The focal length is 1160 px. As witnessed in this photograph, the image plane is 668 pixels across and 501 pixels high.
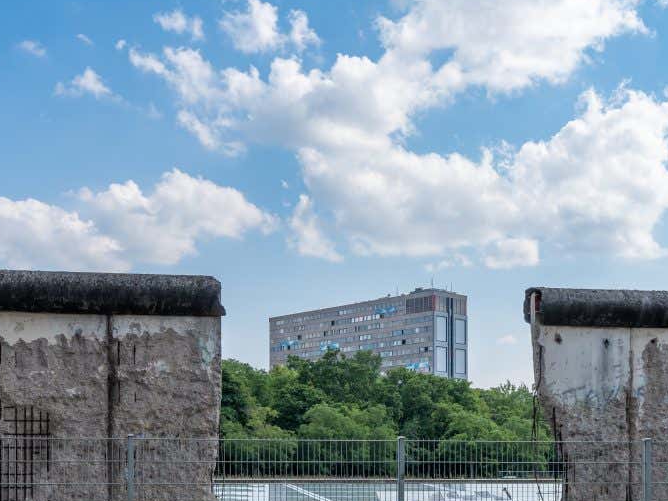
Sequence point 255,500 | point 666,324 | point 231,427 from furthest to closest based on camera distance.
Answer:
point 231,427
point 666,324
point 255,500

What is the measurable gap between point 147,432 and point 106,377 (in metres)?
0.67

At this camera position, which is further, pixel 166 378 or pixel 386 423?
pixel 386 423

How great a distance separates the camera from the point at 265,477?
10269mm

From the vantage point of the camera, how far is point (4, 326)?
11572 millimetres

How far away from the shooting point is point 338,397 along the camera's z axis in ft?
212

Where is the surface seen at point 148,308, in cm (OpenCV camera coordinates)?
(-181, 58, 1156)

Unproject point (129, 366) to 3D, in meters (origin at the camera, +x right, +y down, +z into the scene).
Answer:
(-2.00, 1.15, 11.57)

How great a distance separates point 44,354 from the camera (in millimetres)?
11566

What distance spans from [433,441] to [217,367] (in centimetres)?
253

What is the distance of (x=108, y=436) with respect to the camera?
38.0ft

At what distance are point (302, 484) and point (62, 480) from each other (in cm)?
267

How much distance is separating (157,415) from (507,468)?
350cm

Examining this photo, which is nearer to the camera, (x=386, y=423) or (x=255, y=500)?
(x=255, y=500)

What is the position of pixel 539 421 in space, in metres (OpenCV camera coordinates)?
(2.18, 1.82, 12.11)

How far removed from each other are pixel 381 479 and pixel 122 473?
2.75 metres

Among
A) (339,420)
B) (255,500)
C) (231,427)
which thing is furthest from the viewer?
(339,420)

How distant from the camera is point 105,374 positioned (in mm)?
11552

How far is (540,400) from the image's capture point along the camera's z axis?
1205cm

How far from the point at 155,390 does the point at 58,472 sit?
1.20 m

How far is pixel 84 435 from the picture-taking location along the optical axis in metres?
11.5

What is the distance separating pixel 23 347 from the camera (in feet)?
37.9
